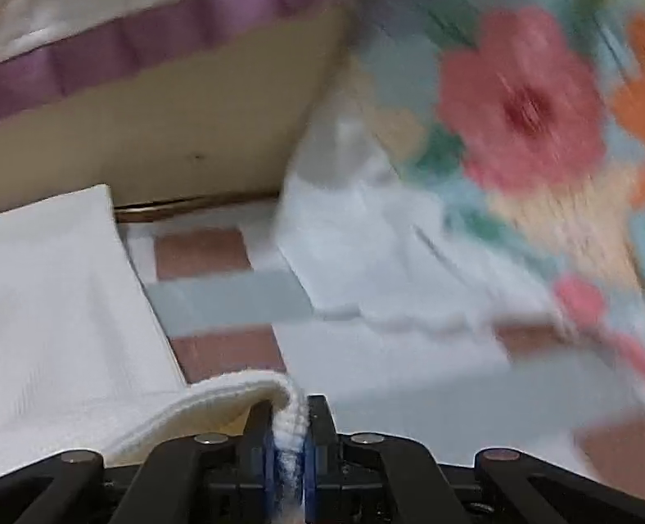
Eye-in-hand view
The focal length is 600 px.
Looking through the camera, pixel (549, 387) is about 345 mm away.
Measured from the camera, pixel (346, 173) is 503 mm away.
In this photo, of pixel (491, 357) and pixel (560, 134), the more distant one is pixel (560, 134).
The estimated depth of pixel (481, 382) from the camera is 350 mm.
